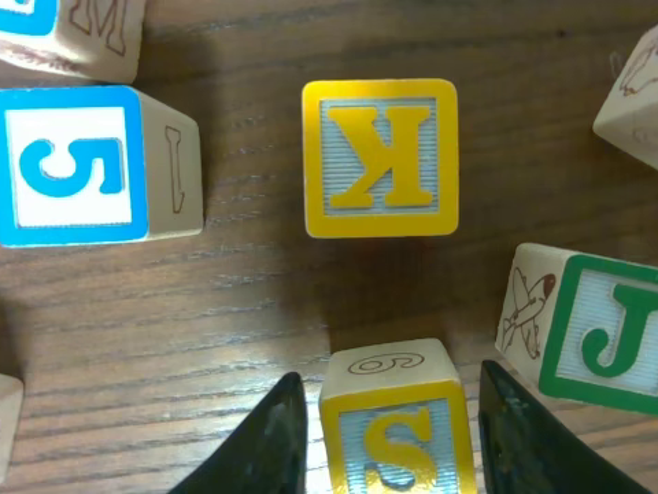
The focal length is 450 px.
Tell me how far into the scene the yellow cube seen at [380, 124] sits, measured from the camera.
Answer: The yellow cube seen at [380, 124] appears at a camera distance of 86 mm.
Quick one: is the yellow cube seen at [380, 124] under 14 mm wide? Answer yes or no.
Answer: no
